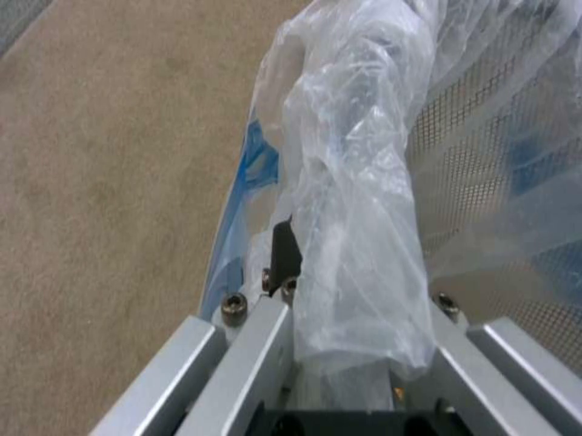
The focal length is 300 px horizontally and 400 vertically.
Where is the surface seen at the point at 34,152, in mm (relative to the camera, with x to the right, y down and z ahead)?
(-420, -83, 476)

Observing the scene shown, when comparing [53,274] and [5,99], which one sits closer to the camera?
[53,274]

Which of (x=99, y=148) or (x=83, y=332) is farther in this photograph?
(x=99, y=148)

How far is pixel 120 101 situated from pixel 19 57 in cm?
20.1

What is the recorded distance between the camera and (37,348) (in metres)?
0.389

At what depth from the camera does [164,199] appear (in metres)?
0.476

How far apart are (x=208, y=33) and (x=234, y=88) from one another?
4.76 inches

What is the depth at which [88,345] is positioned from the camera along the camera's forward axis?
0.398 metres

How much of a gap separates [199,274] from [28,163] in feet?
1.026

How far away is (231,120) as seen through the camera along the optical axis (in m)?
0.540

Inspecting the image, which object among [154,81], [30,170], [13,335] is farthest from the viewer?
[154,81]

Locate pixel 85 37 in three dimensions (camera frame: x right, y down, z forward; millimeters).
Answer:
(-397, -264, 562)

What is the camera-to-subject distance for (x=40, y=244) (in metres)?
0.431

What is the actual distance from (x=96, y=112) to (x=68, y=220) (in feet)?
0.513

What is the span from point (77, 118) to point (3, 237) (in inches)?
6.97

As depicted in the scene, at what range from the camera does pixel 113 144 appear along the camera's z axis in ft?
1.627

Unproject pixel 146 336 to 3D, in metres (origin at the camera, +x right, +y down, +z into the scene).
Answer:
(-0.203, 0.123, 0.411)

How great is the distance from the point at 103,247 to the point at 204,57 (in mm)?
326

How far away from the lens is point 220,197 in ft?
1.611

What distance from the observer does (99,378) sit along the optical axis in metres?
0.388

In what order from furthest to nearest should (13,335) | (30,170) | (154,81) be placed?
1. (154,81)
2. (30,170)
3. (13,335)

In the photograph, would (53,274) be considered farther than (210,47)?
No

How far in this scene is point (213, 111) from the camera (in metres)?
0.541
